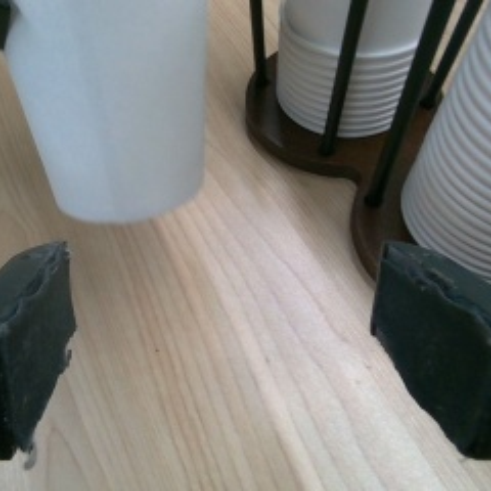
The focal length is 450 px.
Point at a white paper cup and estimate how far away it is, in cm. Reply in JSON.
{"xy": [105, 56], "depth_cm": 11.1}
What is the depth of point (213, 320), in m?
0.202
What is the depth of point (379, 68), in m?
0.196
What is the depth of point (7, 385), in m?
0.065
